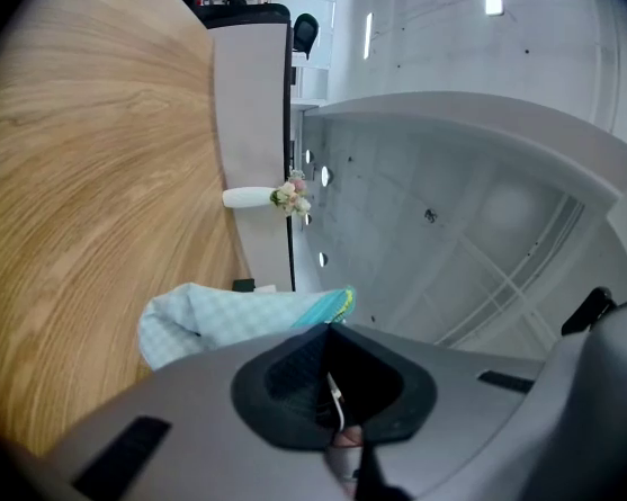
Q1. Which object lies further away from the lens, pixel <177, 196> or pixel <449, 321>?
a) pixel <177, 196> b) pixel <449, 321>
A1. b

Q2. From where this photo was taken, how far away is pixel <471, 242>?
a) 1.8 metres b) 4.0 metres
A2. a

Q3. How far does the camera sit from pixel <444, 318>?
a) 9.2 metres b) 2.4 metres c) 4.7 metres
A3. b

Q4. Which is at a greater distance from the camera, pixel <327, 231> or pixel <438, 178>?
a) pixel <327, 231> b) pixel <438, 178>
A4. a

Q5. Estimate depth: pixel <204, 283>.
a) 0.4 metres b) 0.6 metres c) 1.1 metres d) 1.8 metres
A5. a

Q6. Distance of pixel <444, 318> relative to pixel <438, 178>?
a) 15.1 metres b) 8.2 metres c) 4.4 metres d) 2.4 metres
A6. d

